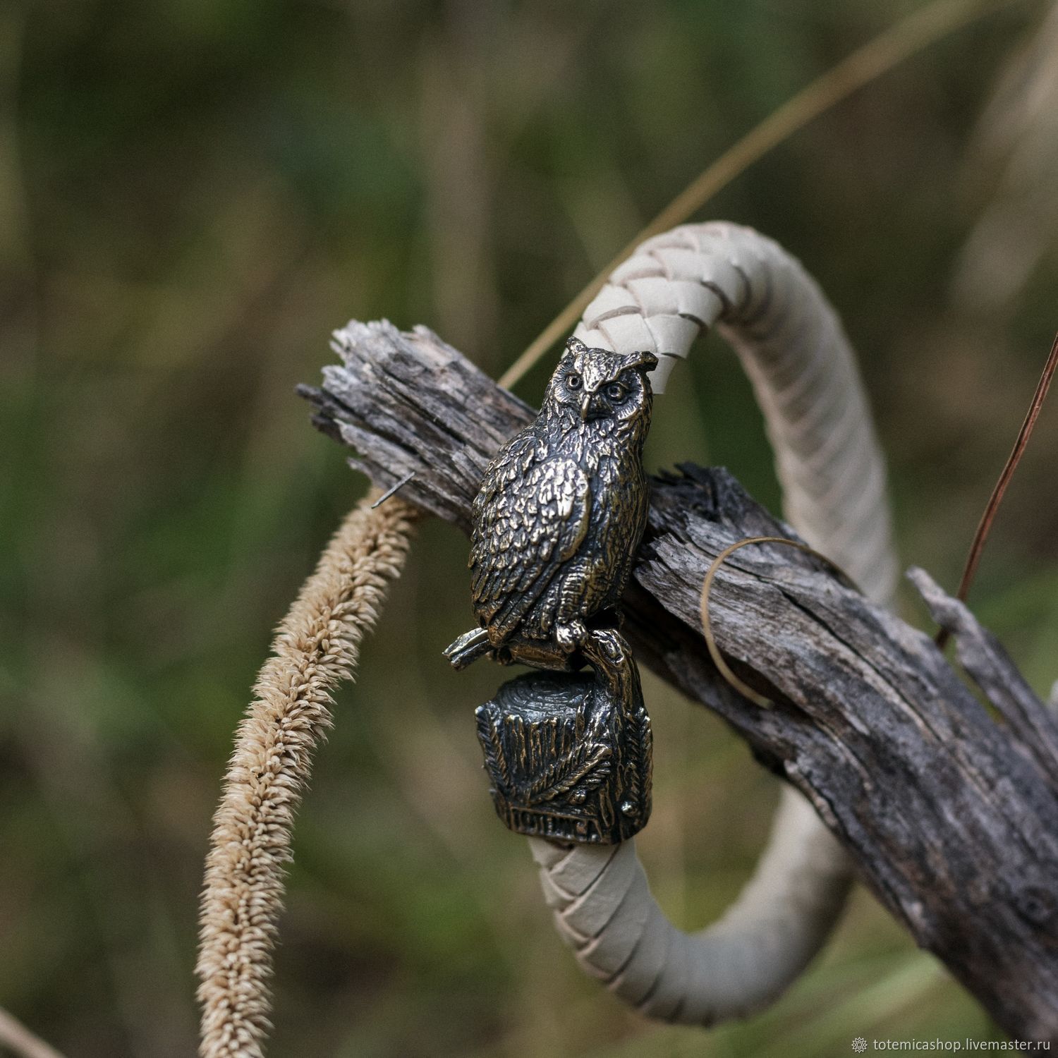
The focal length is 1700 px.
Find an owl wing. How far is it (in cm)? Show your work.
Pixel: (524, 534)
Endpoints: (490, 638), (551, 458)
Apparent span = sqrt((551 - 490)^2 + (638 - 458)^2) = 190 px
Real span: about 1.6 cm
Depth = focal length * real span / apparent span = 1700 * 1.6 / 190 = 14.3 cm
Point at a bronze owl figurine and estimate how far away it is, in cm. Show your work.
Pixel: (562, 512)
Endpoints: (511, 658), (616, 353)
Apparent span = sqrt((616 - 511)^2 + (658 - 353)^2) = 323 px
Real span: about 2.7 cm
Depth = focal length * real span / apparent span = 1700 * 2.7 / 323 = 14.2 cm
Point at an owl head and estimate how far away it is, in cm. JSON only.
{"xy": [602, 389], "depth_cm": 14.4}
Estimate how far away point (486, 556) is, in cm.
14.3
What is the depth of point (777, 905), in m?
0.185
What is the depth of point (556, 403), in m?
0.145
